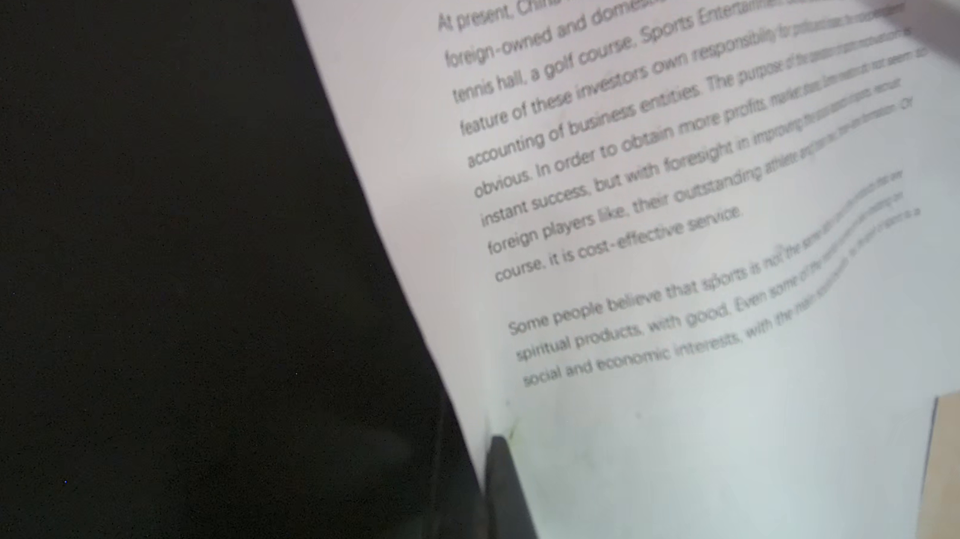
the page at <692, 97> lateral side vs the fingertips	right
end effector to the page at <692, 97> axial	2.6 centimeters
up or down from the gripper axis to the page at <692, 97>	up
